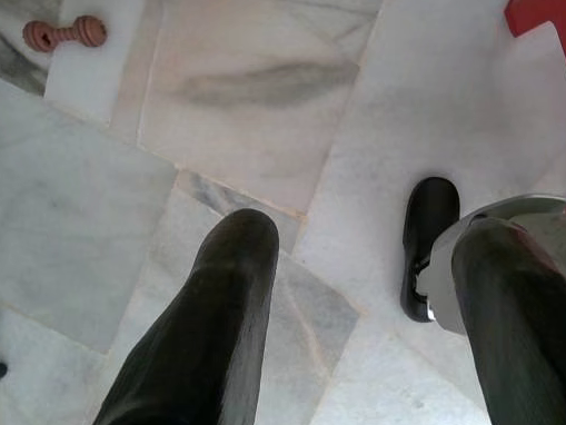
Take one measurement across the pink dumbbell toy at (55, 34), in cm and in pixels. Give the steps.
Real size ≈ 11.9 cm
Opposite edges: (24, 38), (106, 30)
Size in pixels = sqrt((106 - 24)^2 + (38 - 30)^2) = 82 px
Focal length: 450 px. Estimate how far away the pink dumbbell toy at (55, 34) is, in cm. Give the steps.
Distance = focal length * real size / size in pixels = 450 * 11.9 / 82 = 65.3 cm
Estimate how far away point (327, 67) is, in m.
0.621
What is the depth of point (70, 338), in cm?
70.6
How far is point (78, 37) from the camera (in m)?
0.638
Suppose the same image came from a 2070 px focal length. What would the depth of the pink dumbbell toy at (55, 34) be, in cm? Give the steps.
Distance = focal length * real size / size in pixels = 2070 * 11.9 / 82 = 300.4 cm
